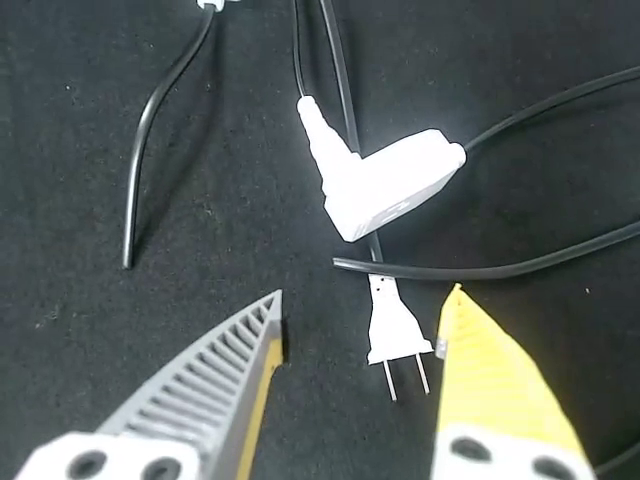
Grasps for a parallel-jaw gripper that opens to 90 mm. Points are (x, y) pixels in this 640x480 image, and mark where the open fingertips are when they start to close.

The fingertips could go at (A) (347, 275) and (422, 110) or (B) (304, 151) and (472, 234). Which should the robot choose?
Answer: A

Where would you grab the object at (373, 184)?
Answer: [[288, 166], [478, 172]]

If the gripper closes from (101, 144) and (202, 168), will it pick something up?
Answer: Yes

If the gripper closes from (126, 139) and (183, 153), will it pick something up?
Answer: Yes

